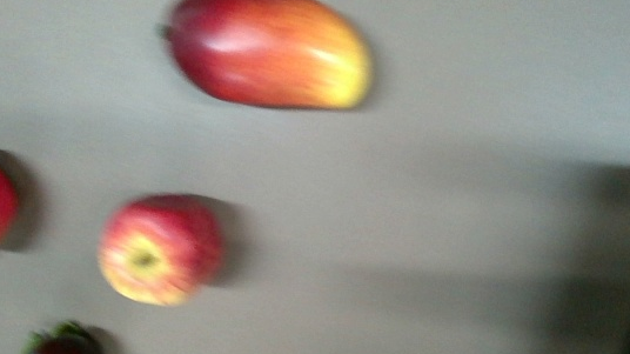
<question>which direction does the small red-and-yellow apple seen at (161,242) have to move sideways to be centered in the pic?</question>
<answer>right</answer>
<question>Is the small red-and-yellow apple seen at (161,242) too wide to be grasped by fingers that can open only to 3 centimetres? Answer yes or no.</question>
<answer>yes</answer>
